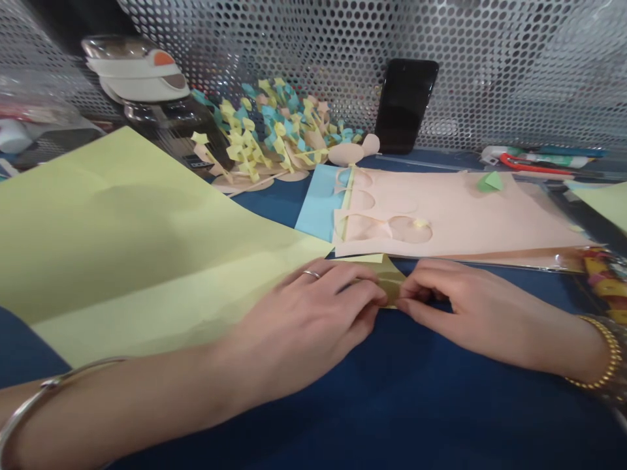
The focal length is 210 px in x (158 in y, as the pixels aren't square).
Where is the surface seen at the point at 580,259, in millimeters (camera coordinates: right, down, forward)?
(299, 38, 183)

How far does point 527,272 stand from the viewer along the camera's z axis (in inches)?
7.28

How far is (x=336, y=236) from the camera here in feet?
0.78

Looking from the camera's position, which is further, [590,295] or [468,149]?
[468,149]

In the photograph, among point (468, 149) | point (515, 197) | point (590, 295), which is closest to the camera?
point (590, 295)

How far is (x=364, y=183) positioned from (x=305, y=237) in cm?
15.4

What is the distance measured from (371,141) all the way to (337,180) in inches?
4.78

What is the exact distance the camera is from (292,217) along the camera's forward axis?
0.897 feet

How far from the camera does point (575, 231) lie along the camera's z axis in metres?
0.21

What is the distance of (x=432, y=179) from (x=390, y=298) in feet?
0.87

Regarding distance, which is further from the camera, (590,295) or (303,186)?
(303,186)

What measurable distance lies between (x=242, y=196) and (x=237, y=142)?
90 millimetres

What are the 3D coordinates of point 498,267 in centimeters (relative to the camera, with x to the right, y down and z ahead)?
(19.8, 4.7, 19.1)

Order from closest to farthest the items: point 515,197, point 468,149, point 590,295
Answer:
point 590,295 < point 515,197 < point 468,149

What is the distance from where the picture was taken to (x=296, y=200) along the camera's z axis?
0.30m

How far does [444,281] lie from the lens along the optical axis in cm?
13.8

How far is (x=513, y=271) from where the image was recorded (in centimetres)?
18.7

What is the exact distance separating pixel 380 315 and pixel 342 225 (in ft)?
0.45

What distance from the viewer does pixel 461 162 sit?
0.34 metres

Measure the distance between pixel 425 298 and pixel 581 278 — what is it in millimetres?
183

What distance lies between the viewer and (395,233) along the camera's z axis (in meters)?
0.23

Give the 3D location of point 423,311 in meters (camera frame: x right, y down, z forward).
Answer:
(0.086, 0.080, 0.149)

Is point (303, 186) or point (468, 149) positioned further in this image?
point (468, 149)
